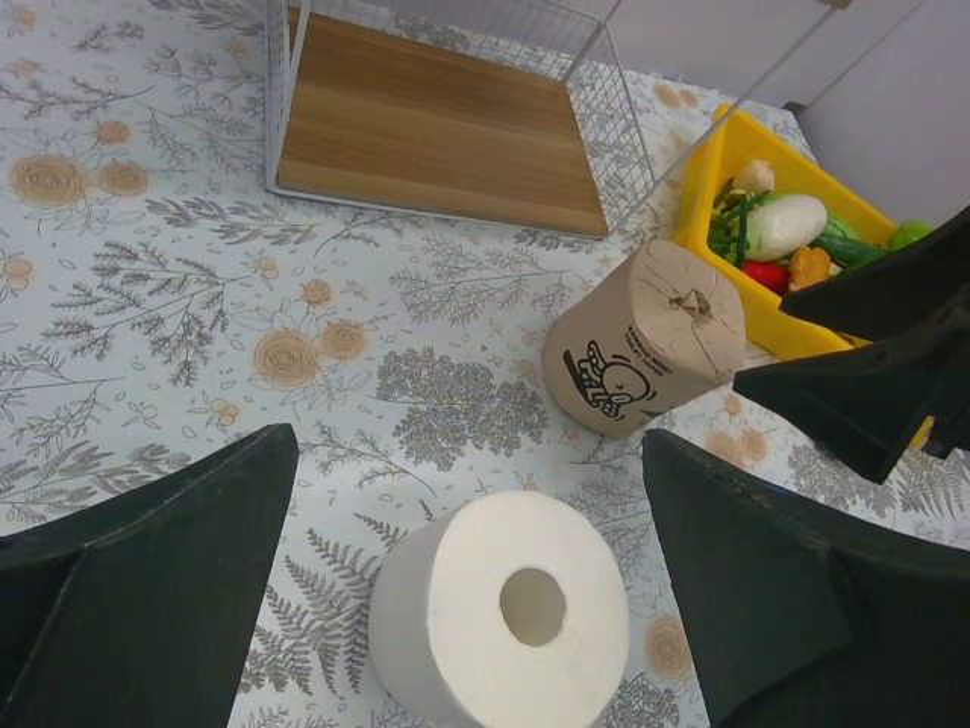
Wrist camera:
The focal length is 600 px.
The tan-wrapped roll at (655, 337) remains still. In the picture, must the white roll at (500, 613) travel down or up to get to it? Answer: Up.
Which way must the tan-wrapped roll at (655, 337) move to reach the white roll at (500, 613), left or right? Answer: Left.
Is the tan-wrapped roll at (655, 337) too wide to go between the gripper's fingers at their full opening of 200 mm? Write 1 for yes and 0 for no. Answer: 0
